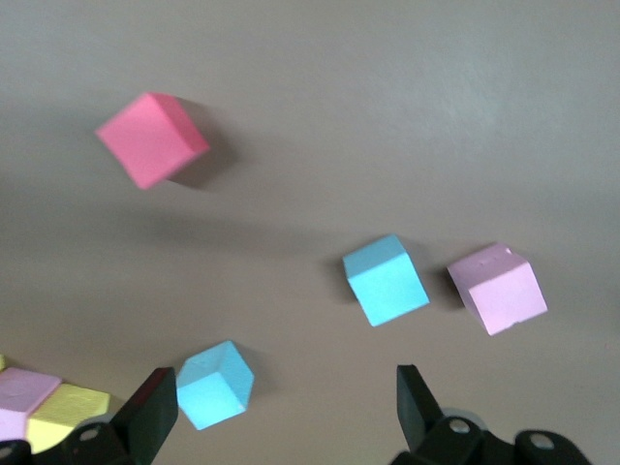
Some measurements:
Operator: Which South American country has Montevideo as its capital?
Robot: Montevideo is the capital of Uruguay.
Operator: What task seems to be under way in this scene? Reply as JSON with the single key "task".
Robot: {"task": "picking up or arranging coloured cubes"}
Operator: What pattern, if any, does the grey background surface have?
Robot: Plain, with no printed pattern
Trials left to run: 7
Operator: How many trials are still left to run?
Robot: There are 7 trials left to run.
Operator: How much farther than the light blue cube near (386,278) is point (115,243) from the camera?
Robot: 5.5 cm.
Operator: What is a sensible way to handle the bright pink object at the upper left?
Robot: Line up with two opposite flat faces and squeeze gently.
